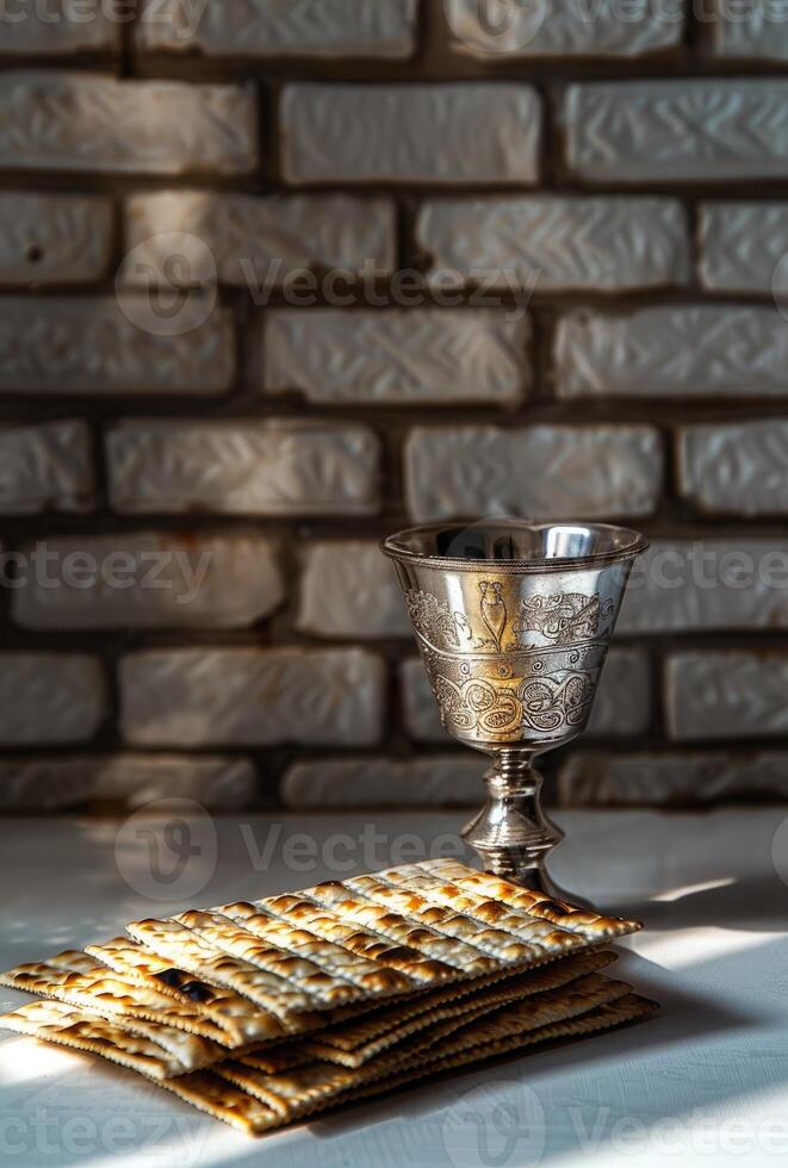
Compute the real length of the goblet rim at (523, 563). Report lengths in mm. Around 97 mm long.
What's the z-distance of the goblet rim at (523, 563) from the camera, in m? Around 0.821 m.
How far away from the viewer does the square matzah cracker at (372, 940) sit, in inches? Estimated at 30.7 in.
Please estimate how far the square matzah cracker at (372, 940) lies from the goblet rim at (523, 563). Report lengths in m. Best guess: 0.146 m.
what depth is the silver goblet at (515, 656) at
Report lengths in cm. Roughly 83.6 cm.
